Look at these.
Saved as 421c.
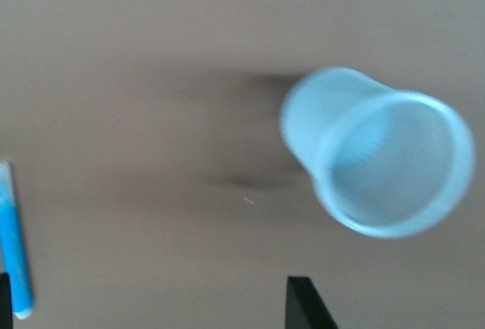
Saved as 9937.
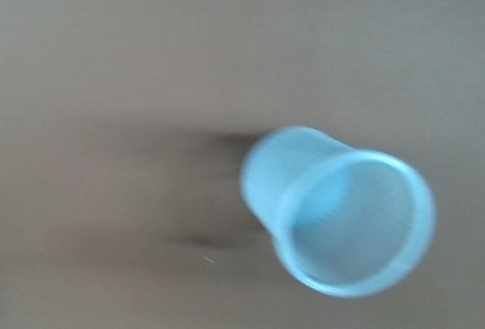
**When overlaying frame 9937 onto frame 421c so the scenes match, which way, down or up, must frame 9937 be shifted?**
Up.

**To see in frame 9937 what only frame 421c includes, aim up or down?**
Down.

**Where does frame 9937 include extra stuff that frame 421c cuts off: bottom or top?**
Top.

